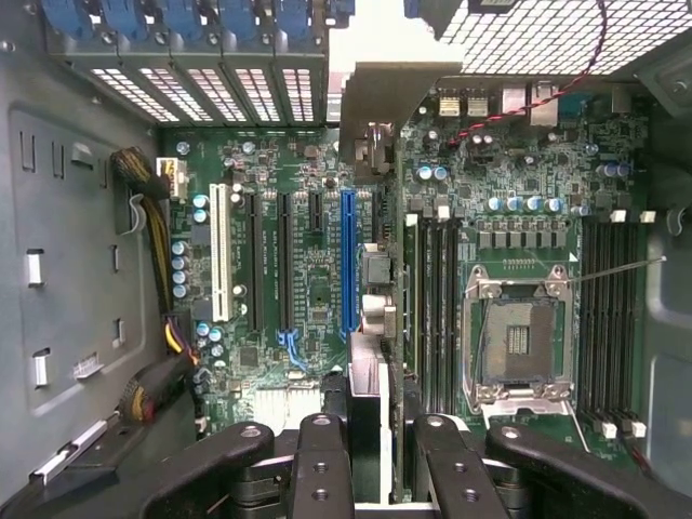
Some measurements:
Prompt: In this picture, how far from the camera is point <590, 145> (mm)? Return JSON.
Response: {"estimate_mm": 285}

Prompt: Give the depth of point <216, 289> relative to the camera. Give it in mm. Return JSON.
Response: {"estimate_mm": 266}

Prompt: From this vantage point, how far off is the motherboard located at <303, 261> (mm)? Return JSON.
Response: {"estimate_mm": 281}

Prompt: Distance from the motherboard located at <303, 261> to point <590, 145> (mm)? Return JSON.
Response: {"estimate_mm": 209}

